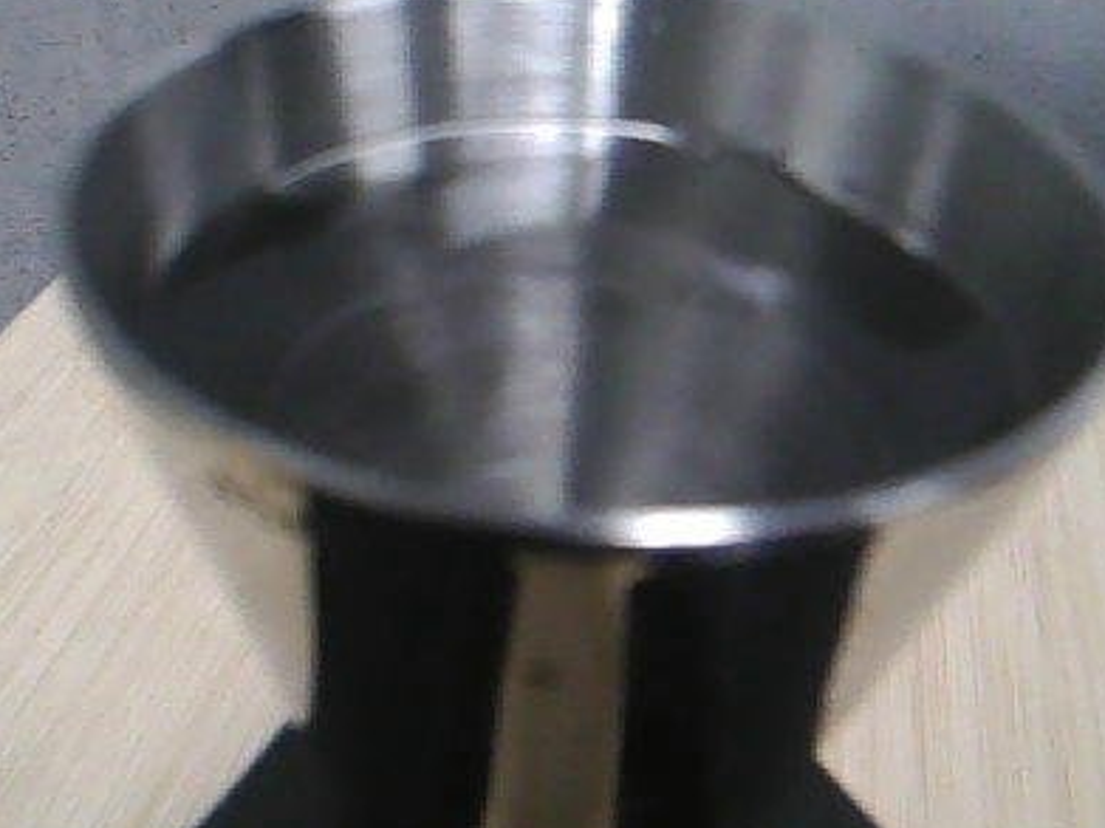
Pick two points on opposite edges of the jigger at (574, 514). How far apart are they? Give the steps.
Actual size ≈ 3.9 cm
Edge pixels: (73, 278), (883, 660)
Apparent size = √((883 − 73)² + (660 − 278)²) = 896 px
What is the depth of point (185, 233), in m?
0.076
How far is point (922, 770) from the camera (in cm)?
20.4
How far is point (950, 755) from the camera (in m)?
0.206
